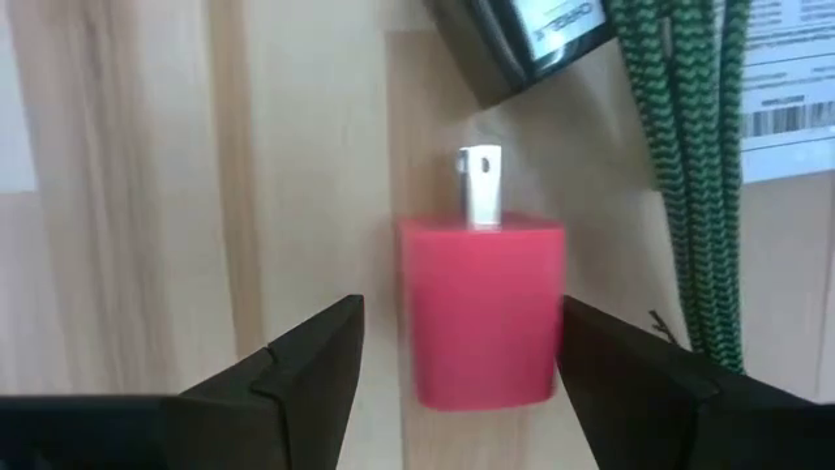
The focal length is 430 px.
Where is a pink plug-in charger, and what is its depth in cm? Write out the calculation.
Pixel: (482, 313)
Opposite edges: (478, 146), (489, 409)
Span in pixels = √((489 - 478)² + (409 - 146)²) = 263 px
Actual span ≈ 5.6 cm
Depth = focal length · actual span / span in pixels = 430 · 5.6 / 263 = 9.2 cm
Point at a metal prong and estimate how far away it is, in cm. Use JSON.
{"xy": [479, 187], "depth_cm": 9.3}
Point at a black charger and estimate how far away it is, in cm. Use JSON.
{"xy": [523, 38], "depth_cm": 7.9}
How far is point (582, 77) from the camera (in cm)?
11.3
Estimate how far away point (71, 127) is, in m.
0.104
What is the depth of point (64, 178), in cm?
10.5
